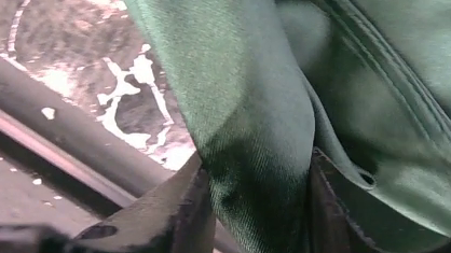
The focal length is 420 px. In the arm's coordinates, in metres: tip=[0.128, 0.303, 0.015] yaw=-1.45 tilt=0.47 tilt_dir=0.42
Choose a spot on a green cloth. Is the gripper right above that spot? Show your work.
Green cloth: pixel (386, 4)
Going straight down, the gripper lands at: (262, 156)
Error right in the image ≈ 0.037 m
Error up in the image ≈ 0.053 m
Image right, in the arm's axes = (cos(yaw), sin(yaw)) = (cos(-1.45), sin(-1.45)) = (0.121, -0.993)
Image up, in the arm's axes = (-sin(yaw), cos(yaw)) = (0.993, 0.121)
Move = error right × image right + error up × image up = 0.037 × (0.121, -0.993) + 0.053 × (0.993, 0.121) = (0.057, -0.030) m
New position = tip + move = (0.128, 0.303) + (0.057, -0.030) = (0.185, 0.273) m
Length of the move = √(0.057² + (-0.030)²) = 0.064 m
Lined up (within 0.02 m)? 0.064 ≥ 0.02, so no
